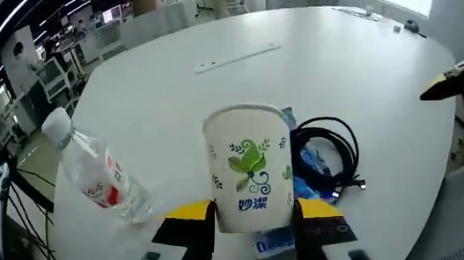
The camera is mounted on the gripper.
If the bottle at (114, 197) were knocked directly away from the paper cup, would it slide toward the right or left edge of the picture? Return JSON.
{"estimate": "left"}
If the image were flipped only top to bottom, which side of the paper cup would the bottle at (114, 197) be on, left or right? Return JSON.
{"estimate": "left"}
